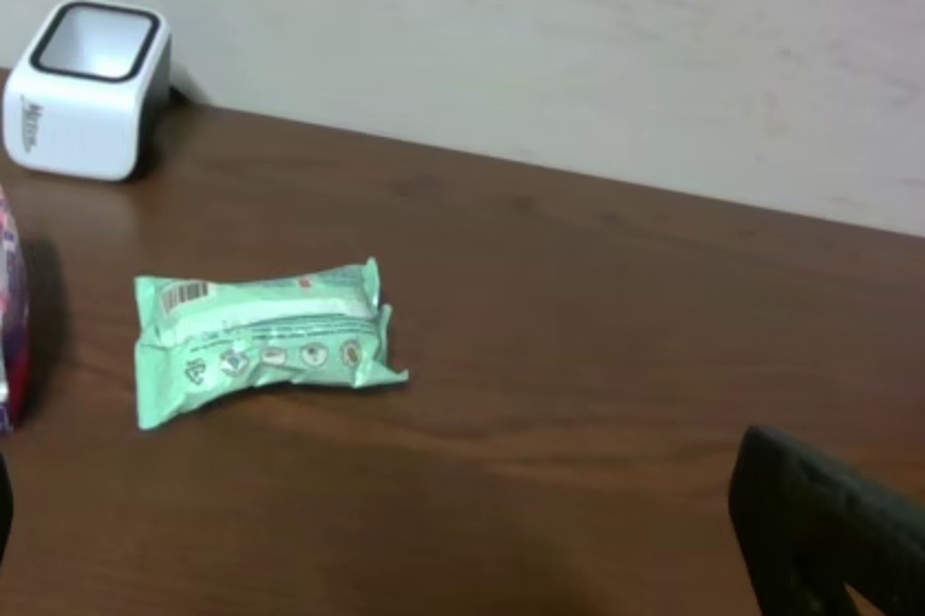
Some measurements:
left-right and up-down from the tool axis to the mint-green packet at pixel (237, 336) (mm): left 56 / down 102
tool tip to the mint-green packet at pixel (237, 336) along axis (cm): 20.1
